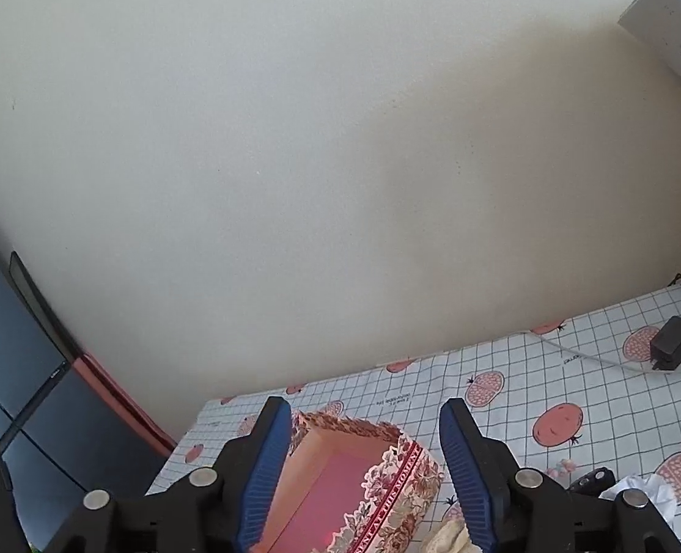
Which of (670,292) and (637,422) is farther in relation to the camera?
(670,292)

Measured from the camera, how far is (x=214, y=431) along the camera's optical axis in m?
0.853

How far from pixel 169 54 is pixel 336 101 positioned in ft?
1.184

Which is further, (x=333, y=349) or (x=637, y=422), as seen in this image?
(x=333, y=349)

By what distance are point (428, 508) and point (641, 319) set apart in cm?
42.2

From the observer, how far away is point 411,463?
38.8 cm

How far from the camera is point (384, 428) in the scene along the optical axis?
0.429 metres

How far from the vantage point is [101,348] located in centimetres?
121.8

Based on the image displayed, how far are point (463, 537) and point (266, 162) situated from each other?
0.641 metres

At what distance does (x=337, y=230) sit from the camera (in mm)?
672

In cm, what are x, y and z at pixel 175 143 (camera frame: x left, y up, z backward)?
(33.4, 27.1, -67.7)

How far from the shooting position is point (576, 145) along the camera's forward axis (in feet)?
1.485

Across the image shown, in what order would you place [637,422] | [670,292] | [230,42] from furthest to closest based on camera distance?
[230,42]
[670,292]
[637,422]

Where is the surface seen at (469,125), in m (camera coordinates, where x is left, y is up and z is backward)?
(-0.190, 0.229, -0.509)

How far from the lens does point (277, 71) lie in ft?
1.814

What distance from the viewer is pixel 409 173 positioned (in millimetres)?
579

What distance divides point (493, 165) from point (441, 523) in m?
0.505

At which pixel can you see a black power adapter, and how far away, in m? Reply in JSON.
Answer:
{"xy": [672, 343], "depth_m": 0.335}
